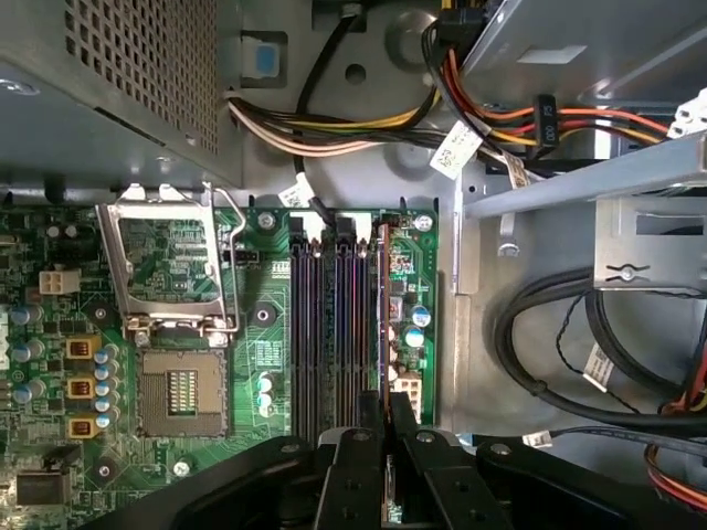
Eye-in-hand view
(1) If you stood behind the camera looking the way it points, which hand would be on the side of the processor socket: left or right?
Solution: Left
(2) If a printed copy of the photo were rotated by 180 degrees once, where would the processor socket be, left or right?
Solution: Right
